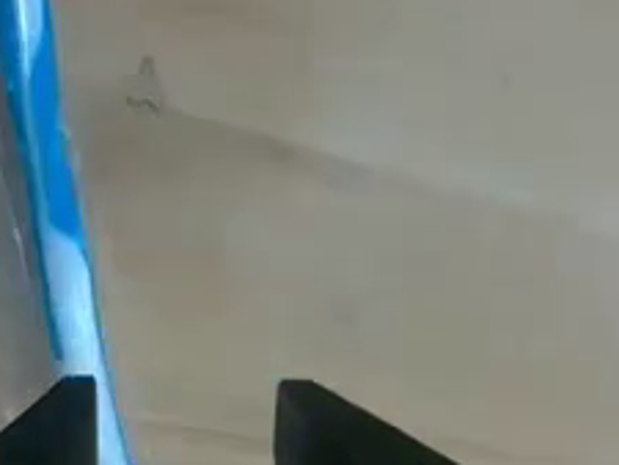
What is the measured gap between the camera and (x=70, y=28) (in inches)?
4.92

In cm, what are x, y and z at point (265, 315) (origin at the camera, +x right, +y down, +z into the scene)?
(-0.8, 1.4, 15.2)

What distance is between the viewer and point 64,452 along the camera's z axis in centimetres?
7.8

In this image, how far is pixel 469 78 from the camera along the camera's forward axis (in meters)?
0.149

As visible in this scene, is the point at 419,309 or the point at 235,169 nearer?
the point at 235,169

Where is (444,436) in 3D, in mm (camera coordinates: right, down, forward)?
(24, 38, 173)

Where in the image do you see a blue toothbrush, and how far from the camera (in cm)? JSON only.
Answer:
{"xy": [48, 204], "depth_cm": 13.1}

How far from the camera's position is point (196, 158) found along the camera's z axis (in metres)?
0.138

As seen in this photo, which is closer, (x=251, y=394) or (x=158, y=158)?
(x=158, y=158)

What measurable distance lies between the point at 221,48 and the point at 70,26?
0.023 metres

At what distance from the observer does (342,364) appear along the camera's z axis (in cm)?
16.0

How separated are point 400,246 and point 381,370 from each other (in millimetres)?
23

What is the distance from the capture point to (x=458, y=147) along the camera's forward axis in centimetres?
15.2

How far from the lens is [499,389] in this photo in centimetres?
17.2

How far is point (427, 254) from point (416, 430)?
0.035 metres

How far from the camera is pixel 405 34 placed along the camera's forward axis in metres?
0.143

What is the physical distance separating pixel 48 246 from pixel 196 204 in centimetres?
2.4
